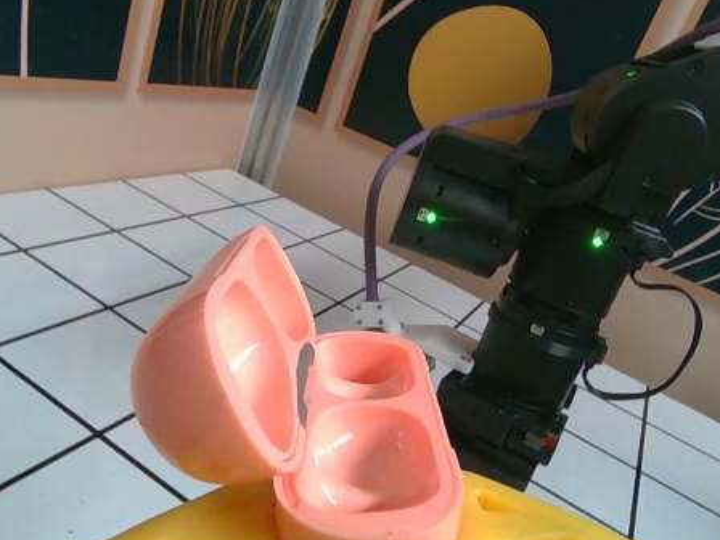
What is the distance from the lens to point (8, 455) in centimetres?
32.4

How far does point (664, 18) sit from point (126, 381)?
64.8 centimetres

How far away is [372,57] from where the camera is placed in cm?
83.1

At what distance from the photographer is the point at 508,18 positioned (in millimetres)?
751

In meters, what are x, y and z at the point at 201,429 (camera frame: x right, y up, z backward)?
(-0.017, -0.017, -0.068)

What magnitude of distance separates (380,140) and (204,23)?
0.26 meters

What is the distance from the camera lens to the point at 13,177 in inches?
23.15

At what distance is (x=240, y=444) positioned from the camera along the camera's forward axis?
68 millimetres

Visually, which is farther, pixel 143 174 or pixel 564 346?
pixel 143 174

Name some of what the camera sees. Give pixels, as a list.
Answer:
- salmon-pink charging case (367, 507)

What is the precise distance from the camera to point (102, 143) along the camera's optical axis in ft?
2.18

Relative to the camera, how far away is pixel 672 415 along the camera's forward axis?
648mm

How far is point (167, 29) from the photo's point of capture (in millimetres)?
676

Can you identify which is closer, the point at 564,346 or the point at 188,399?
the point at 188,399

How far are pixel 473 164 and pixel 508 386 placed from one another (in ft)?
0.39

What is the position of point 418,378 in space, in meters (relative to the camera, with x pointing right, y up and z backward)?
(0.009, -0.016, -0.095)

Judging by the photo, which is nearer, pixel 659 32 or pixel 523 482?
pixel 523 482

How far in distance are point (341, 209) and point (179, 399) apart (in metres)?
0.83
